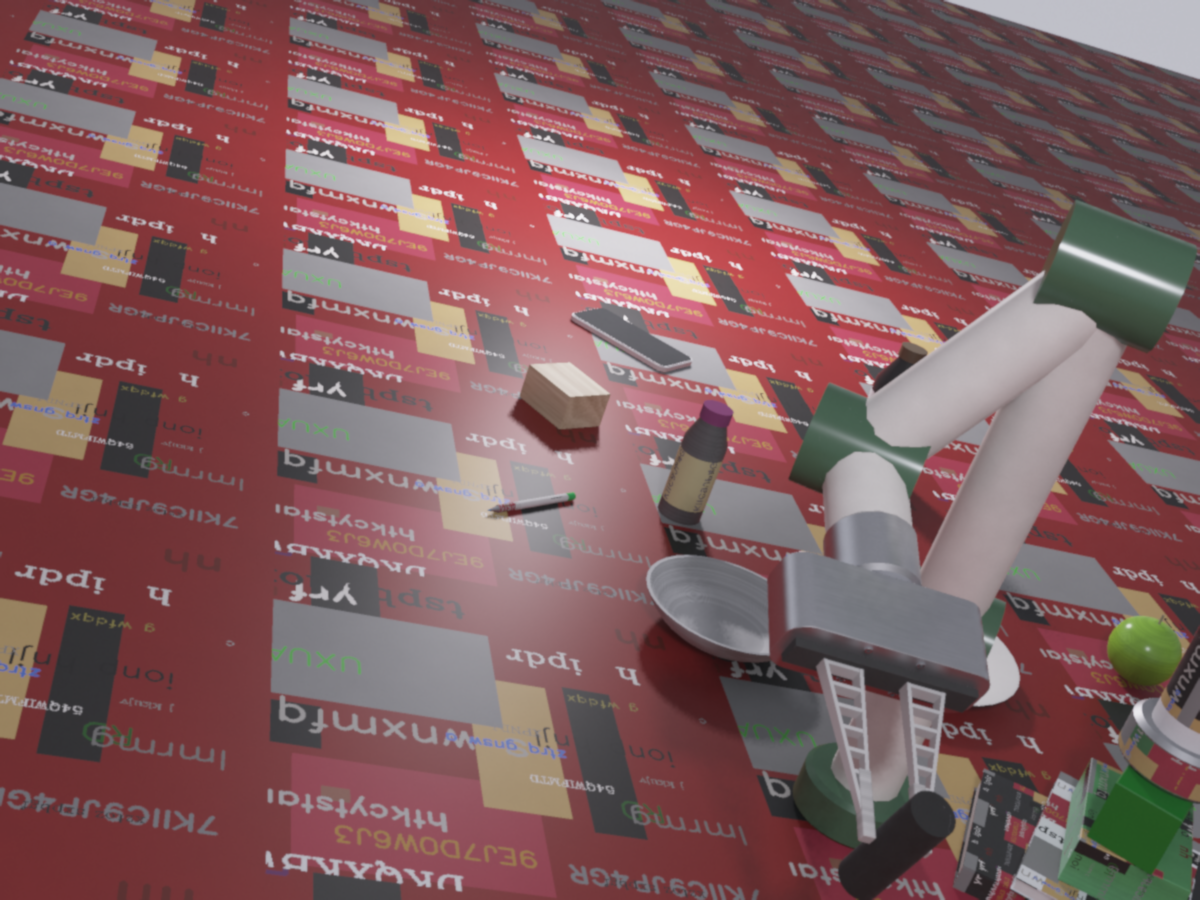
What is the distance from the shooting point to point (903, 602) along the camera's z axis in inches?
37.78

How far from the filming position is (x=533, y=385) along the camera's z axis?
1.714 meters

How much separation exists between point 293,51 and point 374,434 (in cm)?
131.1

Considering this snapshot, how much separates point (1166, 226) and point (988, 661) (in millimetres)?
2389

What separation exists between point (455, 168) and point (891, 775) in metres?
1.409

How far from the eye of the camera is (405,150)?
7.804 ft

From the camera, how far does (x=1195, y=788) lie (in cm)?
115.5

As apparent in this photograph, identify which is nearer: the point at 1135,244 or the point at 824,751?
the point at 1135,244

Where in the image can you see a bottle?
(697, 465)

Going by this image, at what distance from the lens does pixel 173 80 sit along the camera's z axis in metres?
2.333

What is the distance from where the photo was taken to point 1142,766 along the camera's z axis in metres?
1.169

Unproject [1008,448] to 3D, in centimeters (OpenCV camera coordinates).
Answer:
(25.9, -0.1, 104.7)

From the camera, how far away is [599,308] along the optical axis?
6.629 feet

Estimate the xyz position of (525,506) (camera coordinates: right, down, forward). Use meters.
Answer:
(-0.068, 0.052, 1.509)

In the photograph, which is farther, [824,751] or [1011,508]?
[824,751]

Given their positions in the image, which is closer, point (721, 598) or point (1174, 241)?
point (1174, 241)

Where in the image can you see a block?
(564,395)

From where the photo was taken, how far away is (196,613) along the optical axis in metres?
1.209

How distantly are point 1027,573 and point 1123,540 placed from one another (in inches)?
8.96
